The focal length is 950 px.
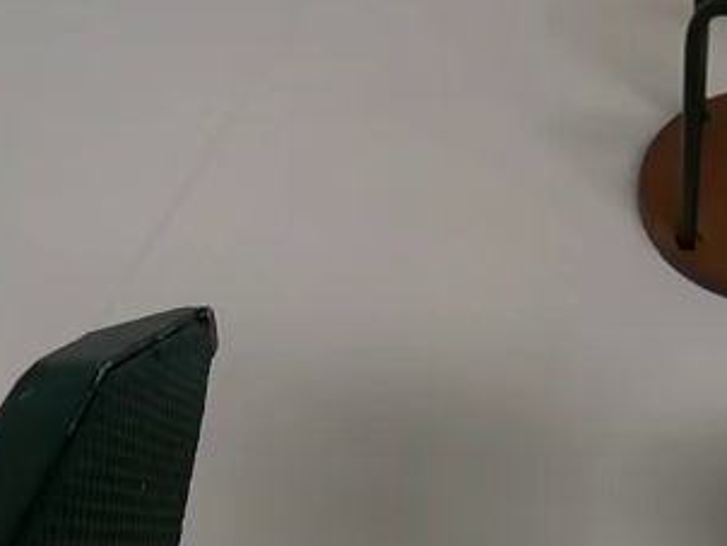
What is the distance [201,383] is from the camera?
0.333 feet

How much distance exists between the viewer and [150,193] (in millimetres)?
429

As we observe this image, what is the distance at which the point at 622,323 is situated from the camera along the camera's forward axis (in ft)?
1.083

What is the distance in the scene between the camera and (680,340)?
0.321 meters

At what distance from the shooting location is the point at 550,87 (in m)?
0.407

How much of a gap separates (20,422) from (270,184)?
34.5cm

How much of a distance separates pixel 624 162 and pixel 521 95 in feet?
0.196

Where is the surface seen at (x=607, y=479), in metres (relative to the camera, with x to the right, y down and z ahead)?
(0.077, 0.066, 0.297)

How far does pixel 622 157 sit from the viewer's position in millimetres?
375

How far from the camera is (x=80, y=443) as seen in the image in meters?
0.072

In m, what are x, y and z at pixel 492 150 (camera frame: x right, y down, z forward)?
(0.054, -0.051, 0.394)

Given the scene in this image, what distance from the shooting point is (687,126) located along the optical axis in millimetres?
287

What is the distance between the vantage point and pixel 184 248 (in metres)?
0.404

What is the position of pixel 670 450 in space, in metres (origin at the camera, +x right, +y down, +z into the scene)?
(0.098, 0.057, 0.298)
